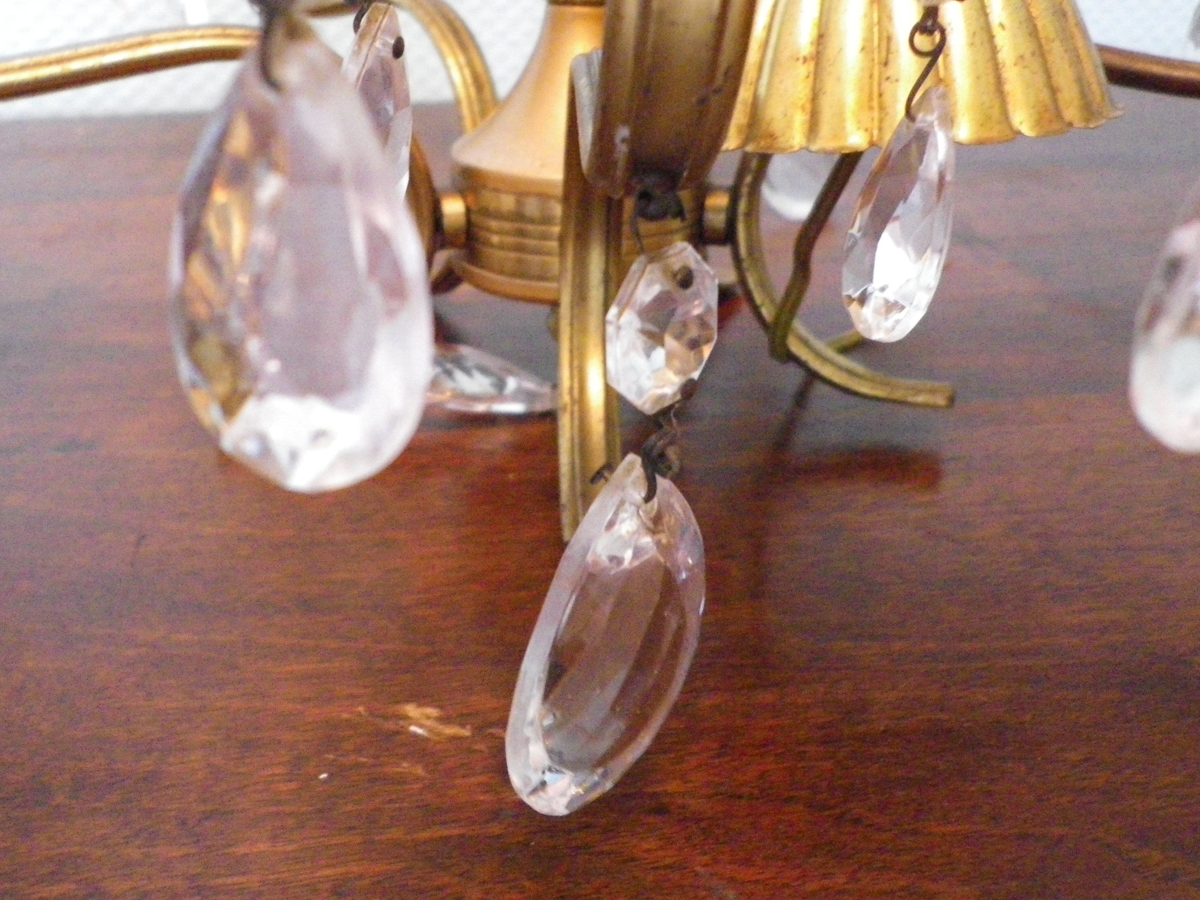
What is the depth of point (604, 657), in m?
0.139
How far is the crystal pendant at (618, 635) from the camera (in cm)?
14.4
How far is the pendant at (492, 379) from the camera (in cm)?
25.2
